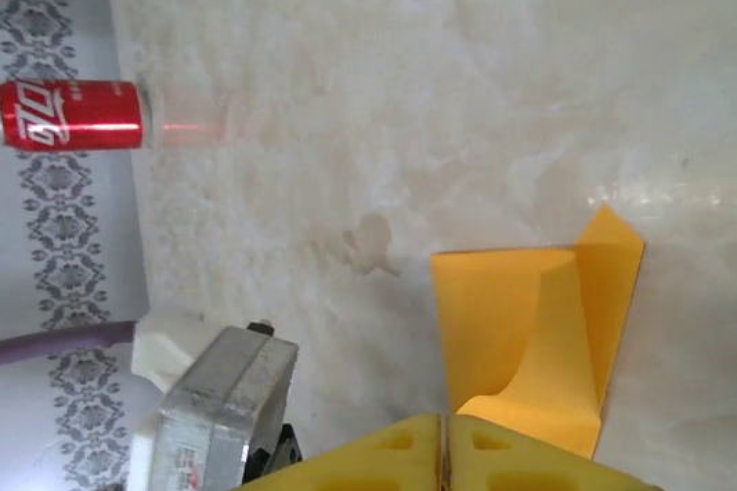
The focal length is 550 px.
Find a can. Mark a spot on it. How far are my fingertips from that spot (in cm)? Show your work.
Where the fingertips would meet: pixel (445, 440), depth: about 9.3 cm
Can: pixel (49, 115), depth: about 46.6 cm
Forward = object depth - fingertip depth = 46.6 - 9.3 = 37.3 cm
Right of the fingertips: about -34.0 cm
Down from the fingertips: about -13.9 cm
Distance = sqrt(forward^2 + right^2 + down^2) = sqrt(37.3^2 + (-34.0)^2 + (-13.9)^2) = 52.3 cm
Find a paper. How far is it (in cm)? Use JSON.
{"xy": [531, 318], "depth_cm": 16.1}
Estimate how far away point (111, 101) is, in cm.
49.5
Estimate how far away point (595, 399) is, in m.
0.149
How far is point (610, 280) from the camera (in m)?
0.143
